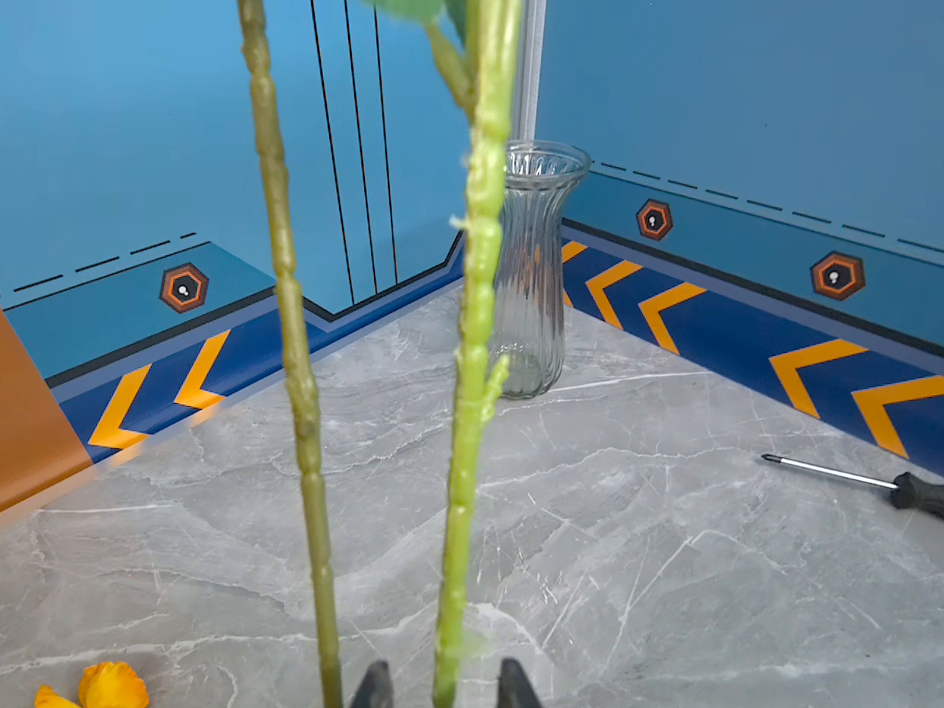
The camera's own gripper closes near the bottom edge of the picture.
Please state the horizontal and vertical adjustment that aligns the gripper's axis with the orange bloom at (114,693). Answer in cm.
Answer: 19.2 centimetres to the left, 19.5 centimetres down
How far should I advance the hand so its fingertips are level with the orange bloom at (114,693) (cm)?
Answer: approximately 13.8 centimetres
